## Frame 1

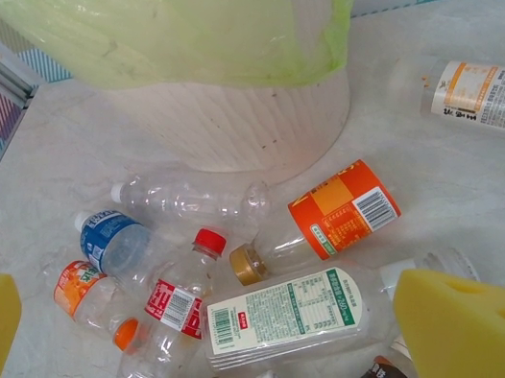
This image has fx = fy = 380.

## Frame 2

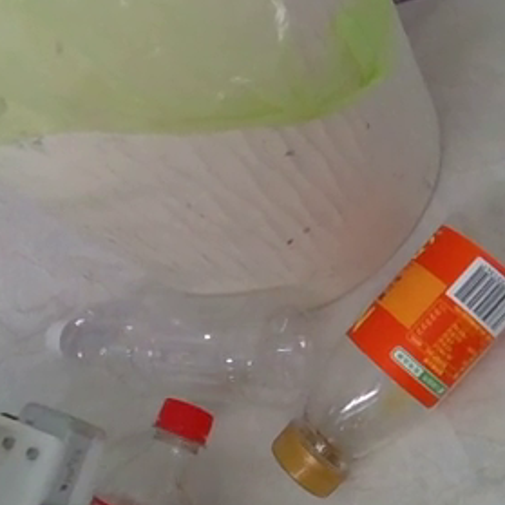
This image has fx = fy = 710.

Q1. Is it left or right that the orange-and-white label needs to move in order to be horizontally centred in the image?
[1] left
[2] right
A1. 1

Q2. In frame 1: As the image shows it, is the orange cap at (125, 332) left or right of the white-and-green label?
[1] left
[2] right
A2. 1

